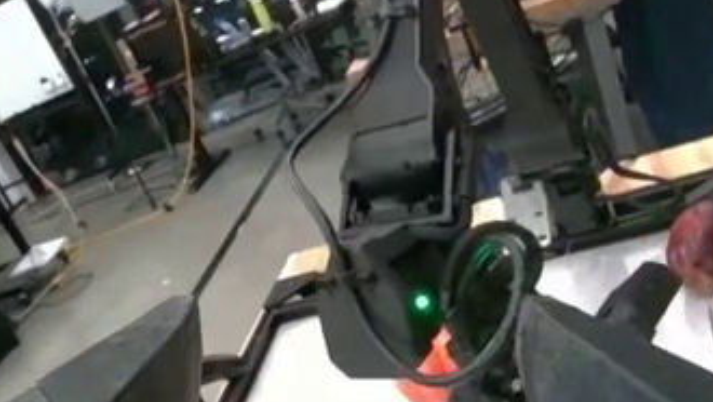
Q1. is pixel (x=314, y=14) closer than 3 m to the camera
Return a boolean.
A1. False

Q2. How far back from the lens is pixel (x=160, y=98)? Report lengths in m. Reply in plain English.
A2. Approximately 4.58 m.

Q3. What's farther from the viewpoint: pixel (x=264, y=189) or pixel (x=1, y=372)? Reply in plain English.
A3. Pixel (x=264, y=189) is further.

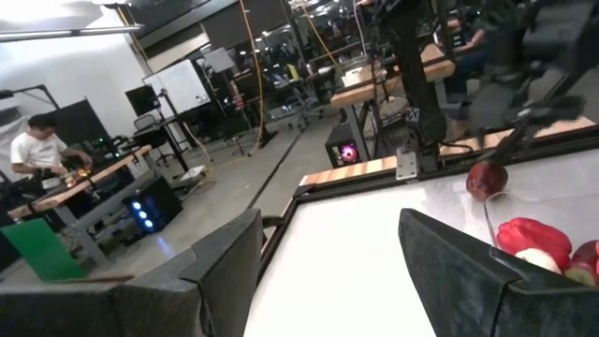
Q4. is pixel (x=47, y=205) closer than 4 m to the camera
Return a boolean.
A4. True

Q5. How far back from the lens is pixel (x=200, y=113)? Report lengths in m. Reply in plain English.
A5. Approximately 4.65 m.

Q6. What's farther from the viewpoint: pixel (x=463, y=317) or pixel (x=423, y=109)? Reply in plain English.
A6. Pixel (x=423, y=109) is further.

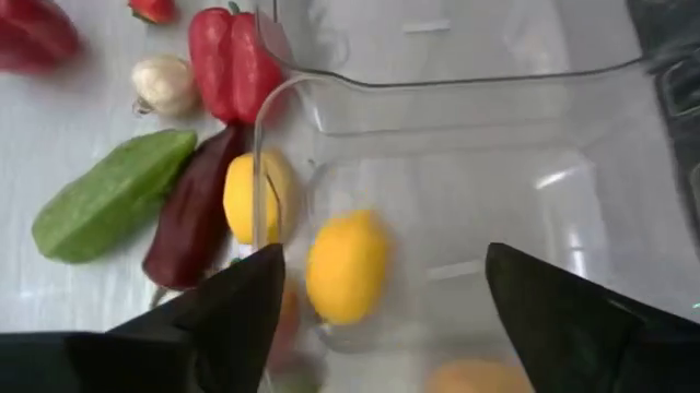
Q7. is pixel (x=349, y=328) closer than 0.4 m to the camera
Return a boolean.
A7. True

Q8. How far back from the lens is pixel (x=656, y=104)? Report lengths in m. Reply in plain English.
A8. Approximately 0.30 m.

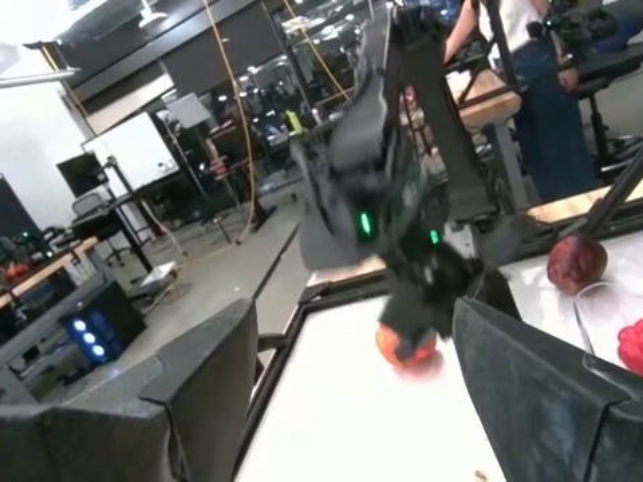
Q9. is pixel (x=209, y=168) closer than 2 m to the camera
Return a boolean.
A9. False

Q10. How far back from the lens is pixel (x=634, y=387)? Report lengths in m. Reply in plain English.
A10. Approximately 0.06 m.

